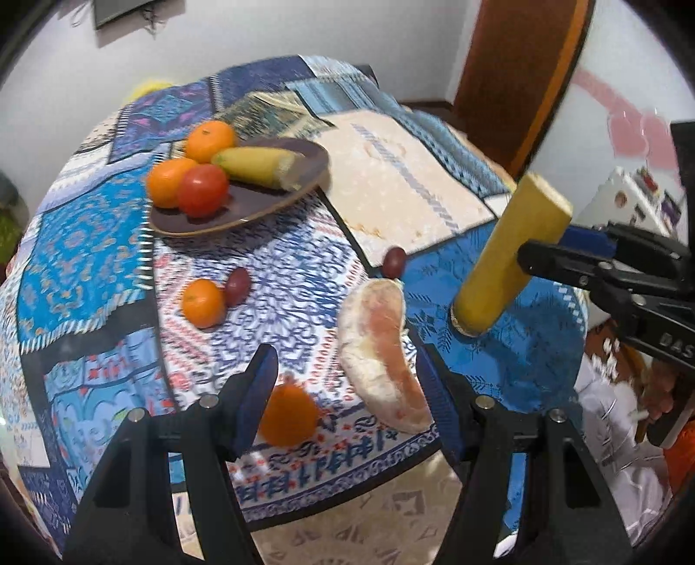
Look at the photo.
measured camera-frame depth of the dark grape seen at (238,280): 7 inches
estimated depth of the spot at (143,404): 5 inches
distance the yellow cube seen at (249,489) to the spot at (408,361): not in this picture
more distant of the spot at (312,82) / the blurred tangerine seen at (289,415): the spot at (312,82)
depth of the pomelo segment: 6 inches
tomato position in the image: (202,190)
